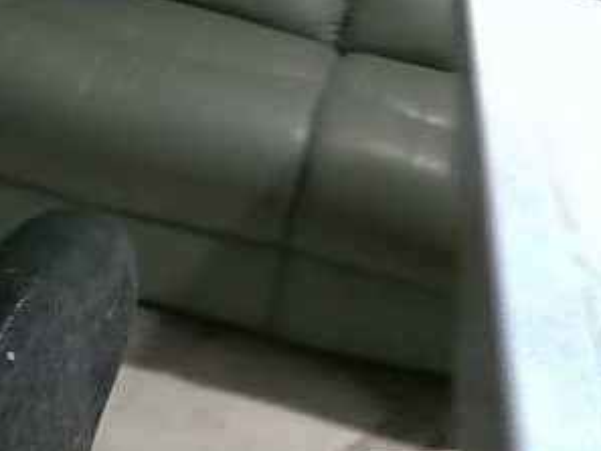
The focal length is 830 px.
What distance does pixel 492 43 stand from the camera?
561 mm

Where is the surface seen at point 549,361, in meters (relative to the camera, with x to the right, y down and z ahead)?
(0.076, 0.041, 0.248)

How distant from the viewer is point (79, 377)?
83 mm

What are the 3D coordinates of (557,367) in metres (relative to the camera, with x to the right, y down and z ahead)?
(0.078, 0.043, 0.245)

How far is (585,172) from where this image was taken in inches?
15.67

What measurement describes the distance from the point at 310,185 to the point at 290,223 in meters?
0.064

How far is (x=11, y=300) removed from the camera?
0.073 m

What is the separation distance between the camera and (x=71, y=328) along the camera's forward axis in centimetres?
8.0

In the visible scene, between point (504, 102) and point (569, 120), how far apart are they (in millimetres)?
40

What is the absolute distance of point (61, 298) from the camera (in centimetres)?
7.8

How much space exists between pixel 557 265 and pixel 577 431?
0.094m

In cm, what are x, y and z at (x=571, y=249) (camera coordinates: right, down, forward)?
(10.7, 1.0, 31.9)

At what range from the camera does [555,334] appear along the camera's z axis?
261 mm

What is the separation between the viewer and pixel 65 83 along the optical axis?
101.8cm

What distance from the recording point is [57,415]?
0.077m
